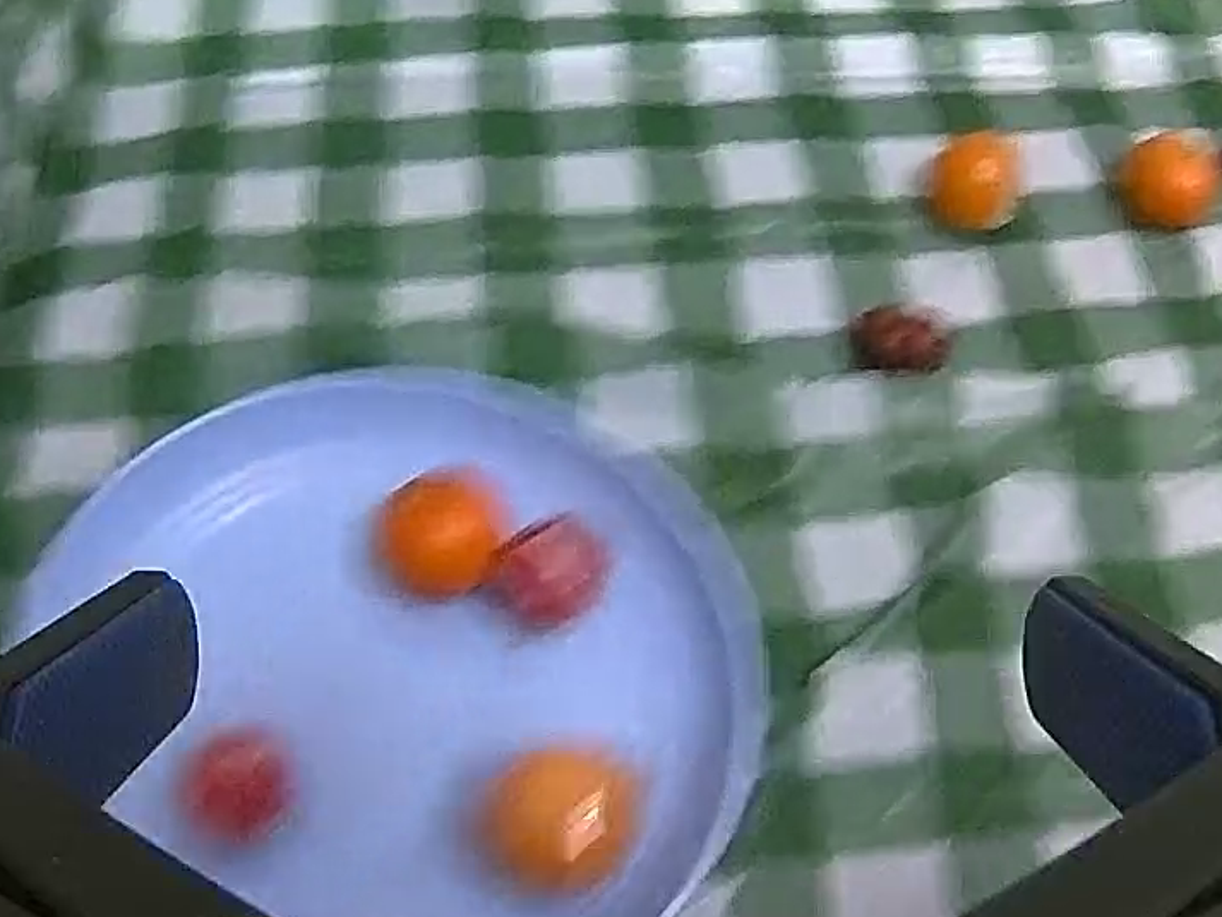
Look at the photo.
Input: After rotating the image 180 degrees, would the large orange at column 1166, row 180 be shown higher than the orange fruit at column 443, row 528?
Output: No
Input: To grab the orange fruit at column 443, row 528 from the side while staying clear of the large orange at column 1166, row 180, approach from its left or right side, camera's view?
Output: Left
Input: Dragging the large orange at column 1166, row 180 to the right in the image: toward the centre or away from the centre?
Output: Away from the centre
